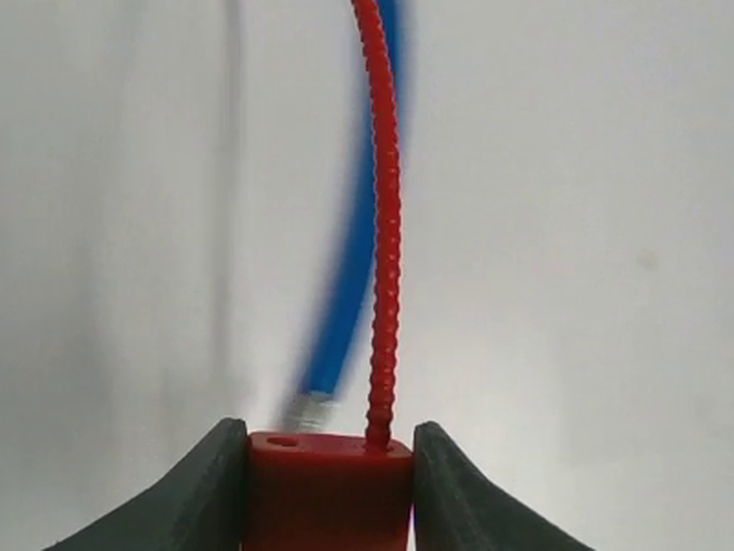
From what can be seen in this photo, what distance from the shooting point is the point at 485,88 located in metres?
0.26

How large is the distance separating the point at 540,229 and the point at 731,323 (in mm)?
101

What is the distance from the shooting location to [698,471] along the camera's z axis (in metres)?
0.29

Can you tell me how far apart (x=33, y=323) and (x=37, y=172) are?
4.3 cm

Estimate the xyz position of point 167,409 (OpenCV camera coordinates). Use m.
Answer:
(-0.060, 0.040, 0.210)

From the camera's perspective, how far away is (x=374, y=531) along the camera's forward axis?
0.13 m

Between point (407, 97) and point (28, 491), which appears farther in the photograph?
point (407, 97)

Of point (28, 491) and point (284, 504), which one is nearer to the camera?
point (284, 504)

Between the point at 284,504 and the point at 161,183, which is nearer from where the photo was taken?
the point at 284,504

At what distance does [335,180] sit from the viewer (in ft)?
0.78

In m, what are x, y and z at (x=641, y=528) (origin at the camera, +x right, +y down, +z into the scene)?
(0.109, 0.100, 0.275)

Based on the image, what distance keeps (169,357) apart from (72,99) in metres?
0.08

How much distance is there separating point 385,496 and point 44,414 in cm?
11.7

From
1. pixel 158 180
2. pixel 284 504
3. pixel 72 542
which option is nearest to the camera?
pixel 72 542

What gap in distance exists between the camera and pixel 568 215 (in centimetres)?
27.3

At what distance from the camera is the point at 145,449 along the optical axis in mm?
207

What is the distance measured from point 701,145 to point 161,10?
21.7 centimetres

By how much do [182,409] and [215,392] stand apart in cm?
1.1

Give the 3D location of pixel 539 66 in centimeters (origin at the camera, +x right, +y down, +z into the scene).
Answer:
(6.3, -7.7, 27.3)

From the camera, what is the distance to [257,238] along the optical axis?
226mm

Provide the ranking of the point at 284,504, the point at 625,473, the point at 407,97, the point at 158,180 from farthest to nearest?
the point at 625,473 → the point at 407,97 → the point at 158,180 → the point at 284,504

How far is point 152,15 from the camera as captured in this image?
22.0 cm

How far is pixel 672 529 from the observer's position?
281mm
